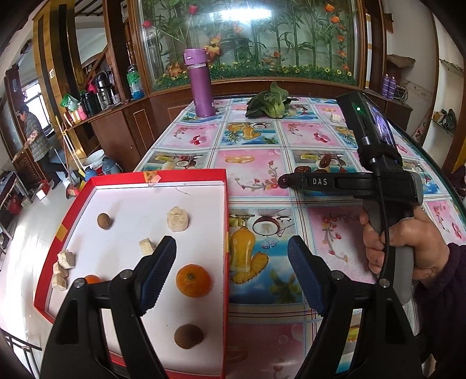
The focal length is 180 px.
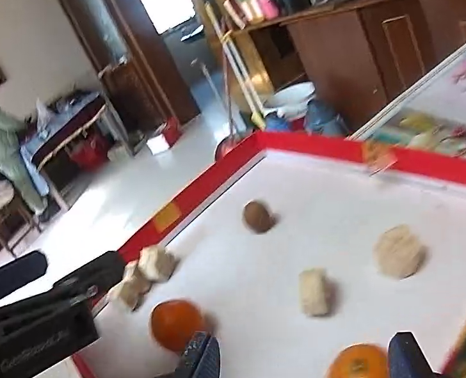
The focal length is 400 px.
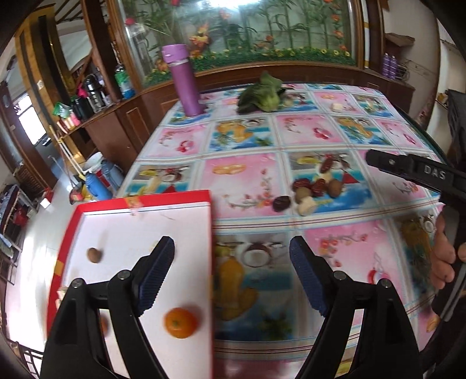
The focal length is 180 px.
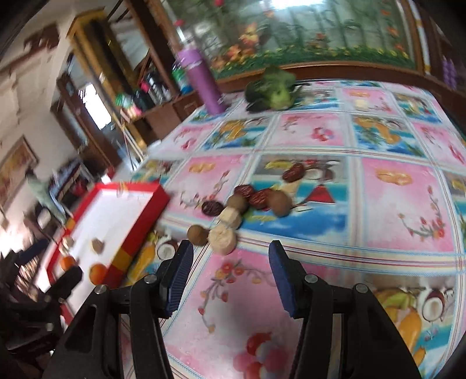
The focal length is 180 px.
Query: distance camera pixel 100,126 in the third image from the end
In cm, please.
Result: Approximately 407.9 cm.
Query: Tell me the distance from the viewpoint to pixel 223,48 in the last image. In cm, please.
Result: Pixel 223,48 in the last image sits about 100.2 cm away.
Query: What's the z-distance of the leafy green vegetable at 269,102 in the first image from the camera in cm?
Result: Looks like 42.8 cm.
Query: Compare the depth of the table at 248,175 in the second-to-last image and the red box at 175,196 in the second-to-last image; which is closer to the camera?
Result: The red box is the nearer one.
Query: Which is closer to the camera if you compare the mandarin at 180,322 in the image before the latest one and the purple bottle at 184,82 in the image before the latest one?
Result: The mandarin is closest.
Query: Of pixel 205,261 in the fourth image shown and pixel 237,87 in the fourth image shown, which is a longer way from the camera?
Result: Pixel 237,87 in the fourth image shown is farther.
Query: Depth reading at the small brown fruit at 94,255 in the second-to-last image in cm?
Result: 18.8 cm.
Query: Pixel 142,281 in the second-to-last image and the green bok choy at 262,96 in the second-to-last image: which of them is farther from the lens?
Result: The green bok choy at 262,96 in the second-to-last image is further.
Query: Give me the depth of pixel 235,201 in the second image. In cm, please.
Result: Maybe 35.7 cm.
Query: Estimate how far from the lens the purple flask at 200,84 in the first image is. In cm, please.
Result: 45.6 cm.
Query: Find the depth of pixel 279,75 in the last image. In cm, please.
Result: Depth: 32.2 cm.
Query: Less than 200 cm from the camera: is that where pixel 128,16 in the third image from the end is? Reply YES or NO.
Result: NO.
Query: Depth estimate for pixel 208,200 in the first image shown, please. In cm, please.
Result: The camera is 25.5 cm from pixel 208,200 in the first image shown.
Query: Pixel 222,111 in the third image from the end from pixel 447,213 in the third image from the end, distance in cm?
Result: Somewhere around 345.1 cm.
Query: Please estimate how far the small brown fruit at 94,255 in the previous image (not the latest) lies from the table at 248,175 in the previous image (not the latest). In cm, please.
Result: Roughly 26.5 cm in a straight line.
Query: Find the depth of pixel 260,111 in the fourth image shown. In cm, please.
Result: It's roughly 39.4 cm from the lens.
